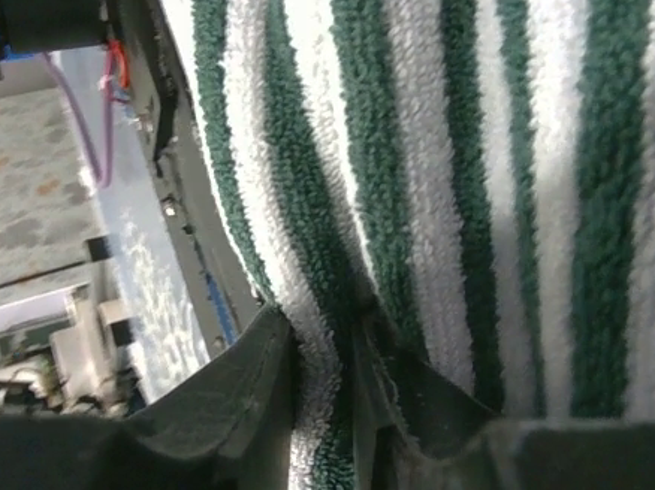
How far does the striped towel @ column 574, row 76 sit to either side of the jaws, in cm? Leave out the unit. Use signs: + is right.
+2.8
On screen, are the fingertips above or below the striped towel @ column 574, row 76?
below
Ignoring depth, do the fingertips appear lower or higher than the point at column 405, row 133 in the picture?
lower
